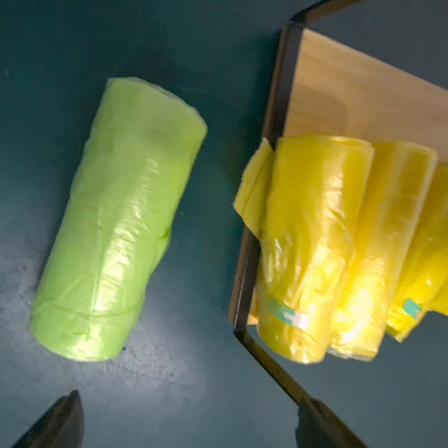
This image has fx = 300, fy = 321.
Question: Would the left-right distance between the green roll at pixel column 146, row 137 and the yellow roll at pixel column 320, row 172 start shrinking if the green roll at pixel column 146, row 137 rolled toward the right of the picture?
Answer: yes

Question: If the robot grabbed at the view's centre and missed the green roll at pixel column 146, row 137, on which side of the green roll at pixel column 146, row 137 did that attempt land, left or right?
Answer: right

